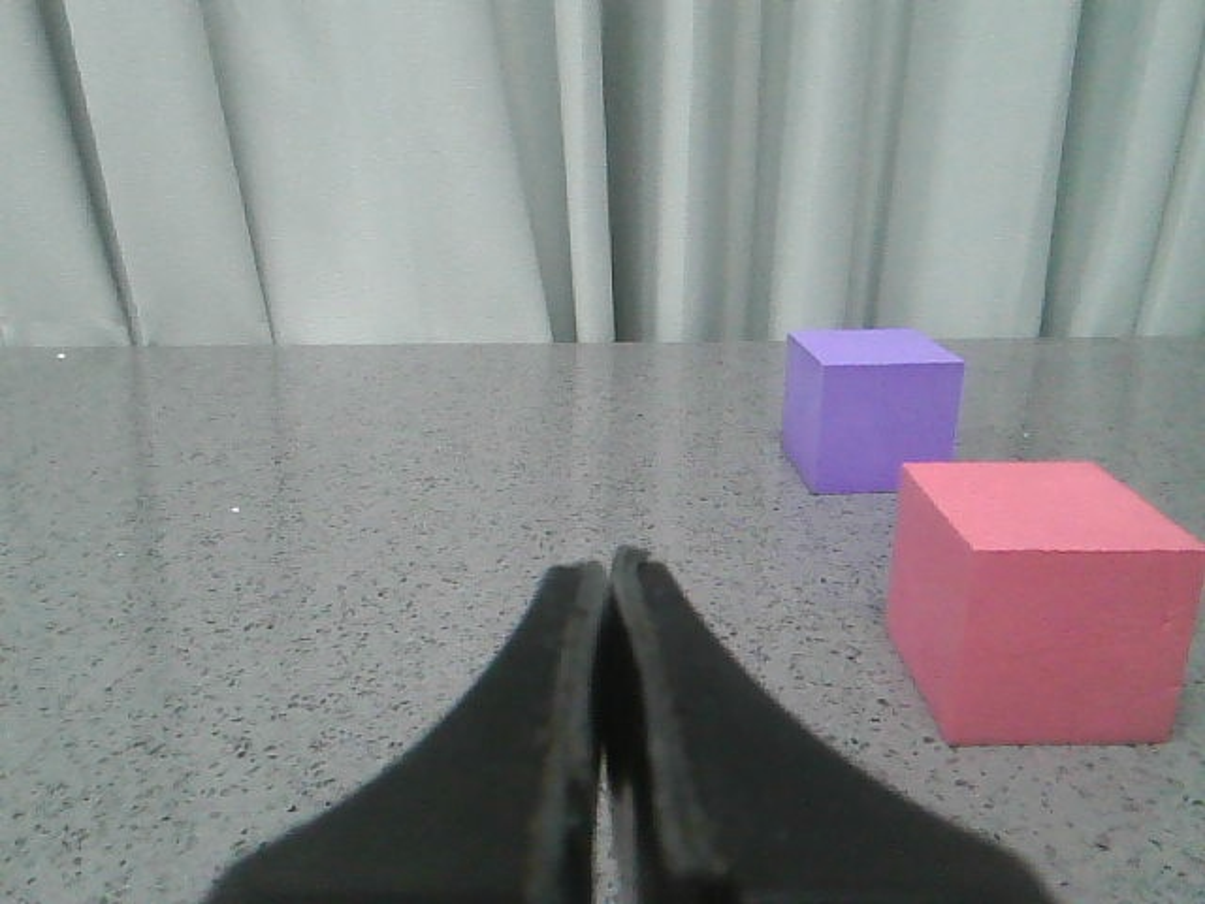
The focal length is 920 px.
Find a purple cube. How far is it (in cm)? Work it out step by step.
Pixel: (872, 400)
Opposite edges: (784, 411), (957, 411)
Size in pixels = 957 − 784 = 173 px
Physical size ≈ 8.1 cm
Depth = focal length × physical size ÷ size in pixels = 920 × 8.1 ÷ 173 = 43.1 cm
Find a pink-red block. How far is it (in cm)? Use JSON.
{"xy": [1044, 597], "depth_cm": 23.7}
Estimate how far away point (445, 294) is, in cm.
65.0
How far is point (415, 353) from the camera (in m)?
0.635
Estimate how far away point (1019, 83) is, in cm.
61.5
